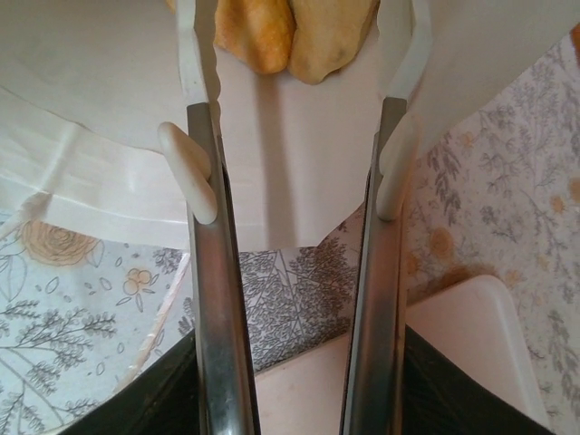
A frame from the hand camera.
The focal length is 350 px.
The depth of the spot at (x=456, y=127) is 33 centimetres.
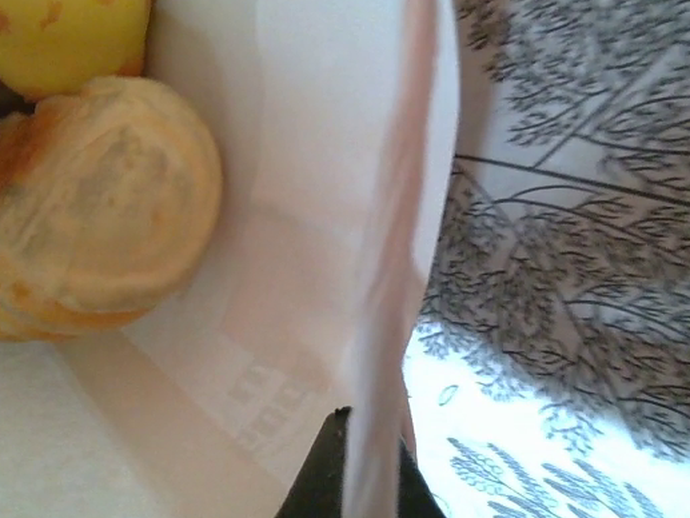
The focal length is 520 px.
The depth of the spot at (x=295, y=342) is 13 centimetres.
